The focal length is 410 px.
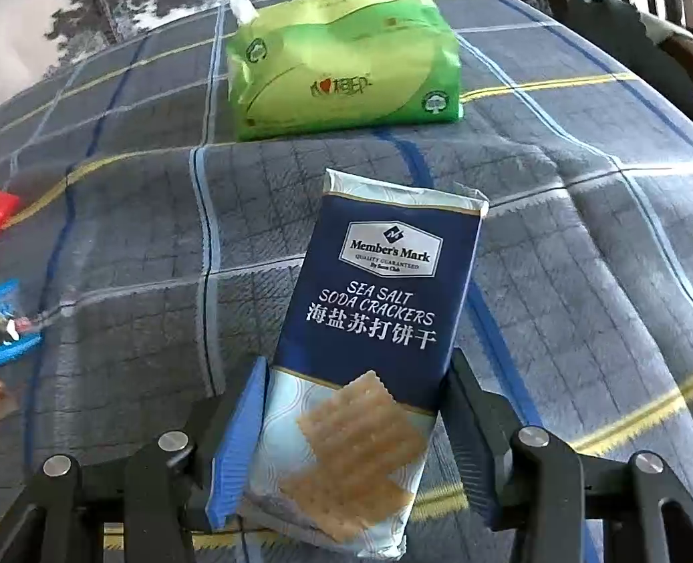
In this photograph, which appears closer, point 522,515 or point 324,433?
point 522,515

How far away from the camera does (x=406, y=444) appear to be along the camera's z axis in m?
0.100

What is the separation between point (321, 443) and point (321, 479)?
0.010 meters

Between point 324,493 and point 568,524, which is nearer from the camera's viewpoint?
point 568,524

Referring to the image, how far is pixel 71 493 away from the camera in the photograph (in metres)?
0.060

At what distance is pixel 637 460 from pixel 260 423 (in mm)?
96

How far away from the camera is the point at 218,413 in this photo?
9.3 centimetres

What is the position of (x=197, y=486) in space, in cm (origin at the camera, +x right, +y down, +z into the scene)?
(-3.0, 4.2, 7.3)

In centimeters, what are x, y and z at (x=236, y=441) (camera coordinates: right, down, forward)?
(-2.6, 3.8, 8.9)

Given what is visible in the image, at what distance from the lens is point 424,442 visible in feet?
0.329

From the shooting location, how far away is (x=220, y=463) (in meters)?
0.078

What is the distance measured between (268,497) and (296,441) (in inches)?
0.69

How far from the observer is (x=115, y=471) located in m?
0.074

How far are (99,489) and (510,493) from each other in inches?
3.29

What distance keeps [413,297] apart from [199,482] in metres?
0.075

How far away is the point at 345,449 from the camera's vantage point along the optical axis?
0.332 ft

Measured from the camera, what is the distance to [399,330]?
11.5cm

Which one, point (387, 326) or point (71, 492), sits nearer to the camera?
point (71, 492)

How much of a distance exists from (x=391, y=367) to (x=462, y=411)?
25 mm

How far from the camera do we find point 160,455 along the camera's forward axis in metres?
0.075

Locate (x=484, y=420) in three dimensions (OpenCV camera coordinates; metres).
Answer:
(0.031, 0.032, 0.087)
